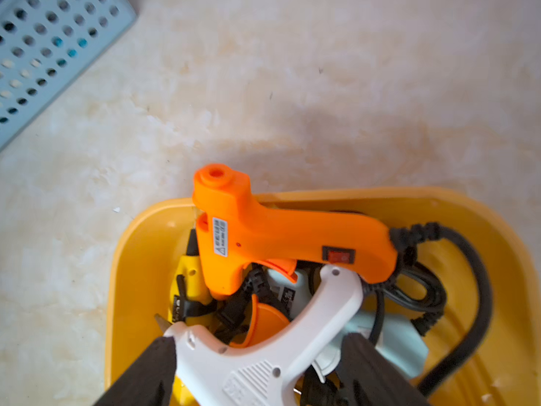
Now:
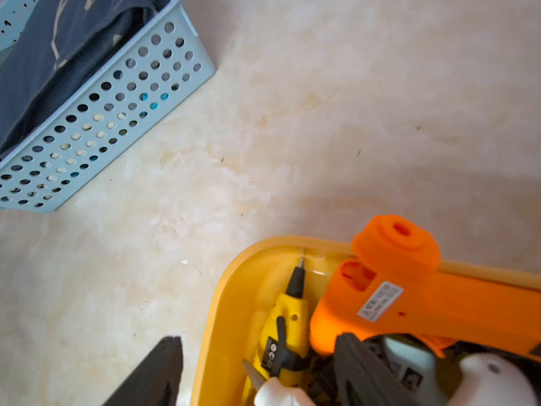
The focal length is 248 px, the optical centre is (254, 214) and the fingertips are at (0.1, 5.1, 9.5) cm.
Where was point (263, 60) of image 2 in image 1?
[183, 5]
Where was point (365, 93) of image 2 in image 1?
[277, 38]
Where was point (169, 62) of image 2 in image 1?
[80, 3]
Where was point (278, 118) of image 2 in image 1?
[199, 65]
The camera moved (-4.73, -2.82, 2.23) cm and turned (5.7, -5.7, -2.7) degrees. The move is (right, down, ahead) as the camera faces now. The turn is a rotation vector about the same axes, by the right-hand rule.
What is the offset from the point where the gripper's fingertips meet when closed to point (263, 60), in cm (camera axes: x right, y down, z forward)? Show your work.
Match in image 1: (183, 5)
Lens distortion: small
Corrected for the turn = (183, 5) rotated by (-5.7, 5.7, 2.7) degrees = (222, 45)
Disparity in x = 222 − 263 = -41 px
Pixels from centre = 222 − 254 = -32 px
Depth = (focal length × move right − pixels from centre × move ahead) ÷ disparity = (248 × (-4.73) − (-32) × 2.23) ÷ (-41) = (-1173.04 − (-71.36)) ÷ (-41) = -1101.68 ÷ (-41) = 26.9 cm
Right of the camera ≈ 1.0 cm
Down from the camera ≈ -15.6 cm
Offset = (right, down, depth) − fingertips = (1.0, -15.6, 26.9) − (0.1, 5.1, 9.5) = (0.9, -20.7, 17.4) cm
Between the fingers? no
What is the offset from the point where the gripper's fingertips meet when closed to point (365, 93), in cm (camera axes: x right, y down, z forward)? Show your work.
Match in image 1: (277, 38)
Lens distortion: small
Corrected for the turn = (277, 38) rotated by (-5.7, 5.7, 2.7) degrees = (307, 72)
Disparity in x = 307 − 365 = -58 px
Pixels from centre = 307 − 254 = 53 px
Depth = (focal length × move right − pixels from centre × move ahead) ÷ disparity = (248 × (-4.73) − 53 × 2.23) ÷ (-58) = (-1173.04 − 118.19) ÷ (-58) = -1291.23 ÷ (-58) = 22.3 cm
Right of the camera ≈ 10.0 cm
Down from the camera ≈ -10.1 cm
Offset = (right, down, depth) − fingertips = (10.0, -10.1, 22.3) − (0.1, 5.1, 9.5) = (9.9, -15.2, 12.8) cm
Between the fingers? no
